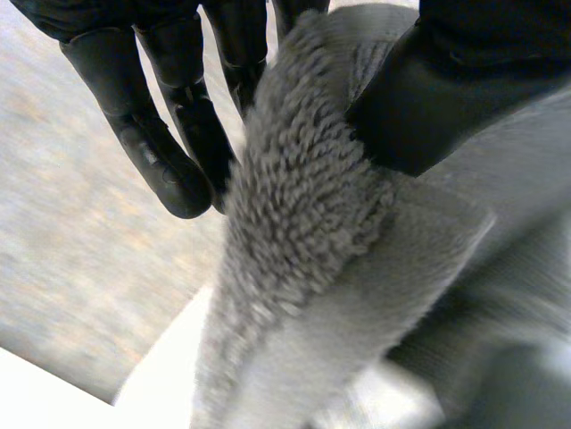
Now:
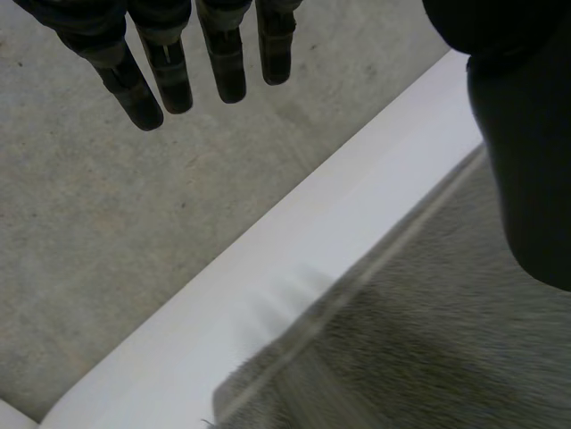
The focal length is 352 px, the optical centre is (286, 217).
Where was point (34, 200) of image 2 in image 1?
[74, 229]
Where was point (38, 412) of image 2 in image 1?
[110, 396]
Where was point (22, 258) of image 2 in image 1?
[74, 277]
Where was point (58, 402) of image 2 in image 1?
[123, 387]
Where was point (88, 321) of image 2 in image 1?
[135, 320]
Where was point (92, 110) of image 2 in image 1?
[106, 145]
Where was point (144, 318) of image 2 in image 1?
[180, 312]
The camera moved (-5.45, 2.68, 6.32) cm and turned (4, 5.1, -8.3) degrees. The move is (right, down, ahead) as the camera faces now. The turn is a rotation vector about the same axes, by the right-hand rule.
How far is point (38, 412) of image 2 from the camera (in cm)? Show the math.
Same point in image 1: (110, 396)
Lens distortion: small
With the camera's turn undone = (110, 396) rotated by (-4, -5.1, 8.3) degrees = (32, 406)
Parallax in x = 32 - 38 = -6 px, too small to triangulate
Estimated depth ~ 49.9 cm
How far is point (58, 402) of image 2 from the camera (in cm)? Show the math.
Same point in image 1: (123, 387)
Lens distortion: small
With the camera's turn undone = (123, 387) rotated by (-4, -5.1, 8.3) degrees = (49, 398)
Parallax in x = 49 - 58 = -9 px, too small to triangulate
Estimated depth ~ 49.9 cm
